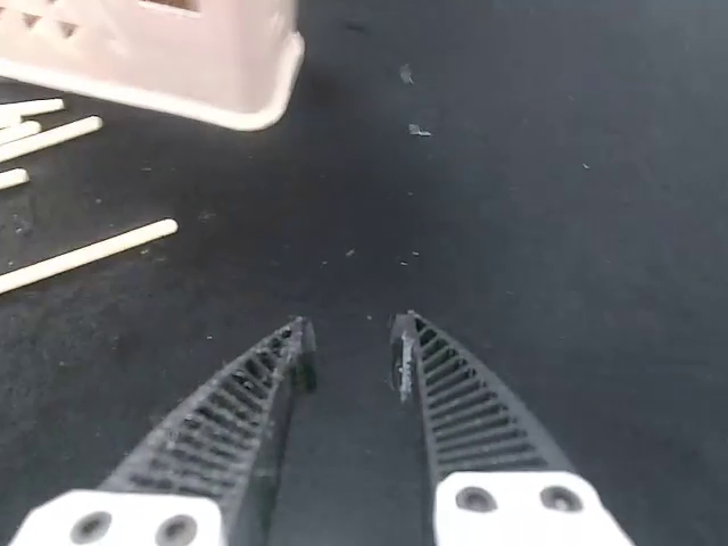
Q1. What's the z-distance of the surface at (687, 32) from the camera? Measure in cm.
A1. 29.8 cm

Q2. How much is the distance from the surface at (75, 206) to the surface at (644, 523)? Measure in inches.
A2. 9.5 in

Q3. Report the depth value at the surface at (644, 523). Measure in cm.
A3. 17.7 cm

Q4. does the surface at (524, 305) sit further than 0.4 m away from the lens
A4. no

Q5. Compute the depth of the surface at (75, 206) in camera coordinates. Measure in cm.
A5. 20.8 cm

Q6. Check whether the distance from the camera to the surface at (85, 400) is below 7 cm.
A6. no

